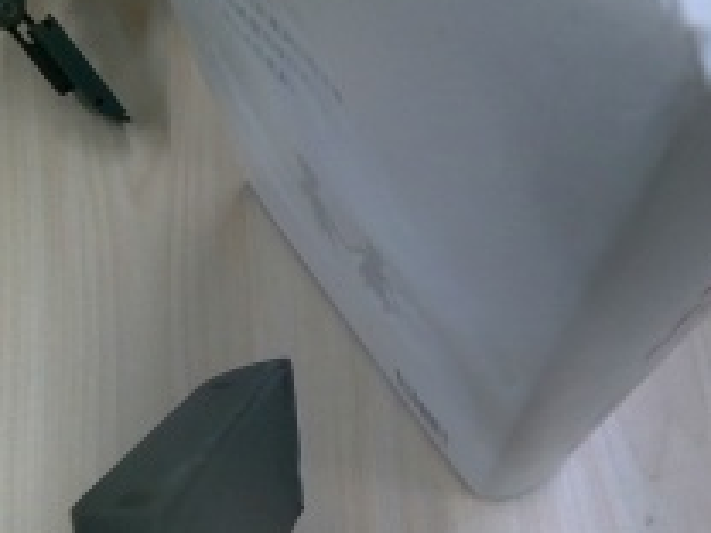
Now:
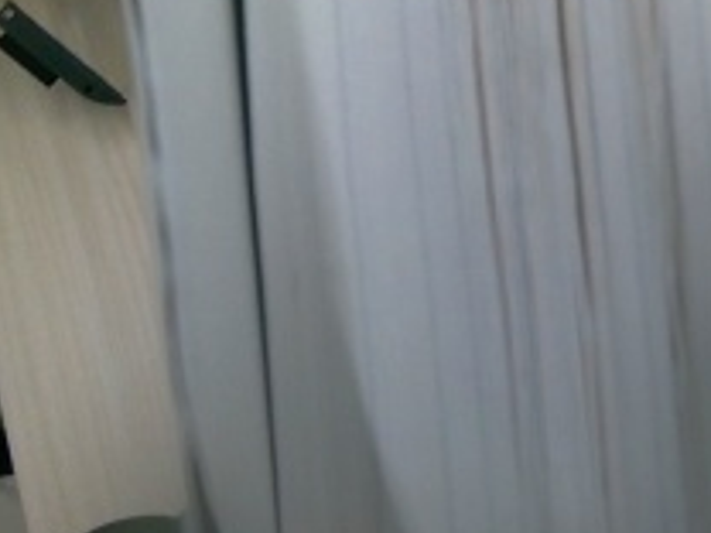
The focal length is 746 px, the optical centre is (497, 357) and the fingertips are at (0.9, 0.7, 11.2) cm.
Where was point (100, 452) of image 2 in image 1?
[11, 445]
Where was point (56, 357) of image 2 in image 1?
out of view
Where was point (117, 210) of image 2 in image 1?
[87, 216]
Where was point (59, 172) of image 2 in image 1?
[41, 176]
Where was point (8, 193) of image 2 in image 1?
out of view
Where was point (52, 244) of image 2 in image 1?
[16, 236]
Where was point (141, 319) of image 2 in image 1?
[86, 314]
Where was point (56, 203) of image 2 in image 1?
[29, 202]
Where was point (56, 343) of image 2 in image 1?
out of view
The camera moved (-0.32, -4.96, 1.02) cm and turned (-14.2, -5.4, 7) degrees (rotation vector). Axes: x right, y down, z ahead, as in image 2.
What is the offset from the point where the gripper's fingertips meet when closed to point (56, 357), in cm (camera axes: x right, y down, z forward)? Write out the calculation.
In image 1: out of view, so can't triangulate
Estimated depth ≈ 24.7 cm
Right of the camera ≈ -14.8 cm
Down from the camera ≈ 0.0 cm
From the fingertips = (right, down, depth) - fingertips = (-14.8, 0.0, 24.7) - (0.9, 0.7, 11.2) = (-15.7, -0.7, 13.5) cm
Between the fingers? no
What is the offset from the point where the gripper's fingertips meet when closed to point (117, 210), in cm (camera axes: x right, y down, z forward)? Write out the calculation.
In image 1: (87, 216)
Lens distortion: small
With the camera's turn undone = (87, 216) rotated by (14.2, 5.4, -7) degrees = (124, 74)
Parallax in y = 74 - 210 = -136 px
Pixels from centre = 74 - 357 = -283 px
Depth = (focal length * move down - pixels from centre * move ahead) / parallax = (746 * (-4.96) - (-283) * 1.02) / (-136) = (-3700.16 - (-288.66)) / (-136) = -3411.5 / (-136) = 25.1 cm
Right of the camera = (x - centre x) * depth / focal length = (117 - 497) * 25.1 / 746 = -12.8 cm
Down from the camera = (y - centre y) * depth / focal length = (210 - 357) * 25.1 / 746 = -4.9 cm
From the fingertips = (right, down, depth) - fingertips = (-12.8, -4.9, 25.1) - (0.9, 0.7, 11.2) = (-13.7, -5.6, 13.9) cm
Between the fingers? no
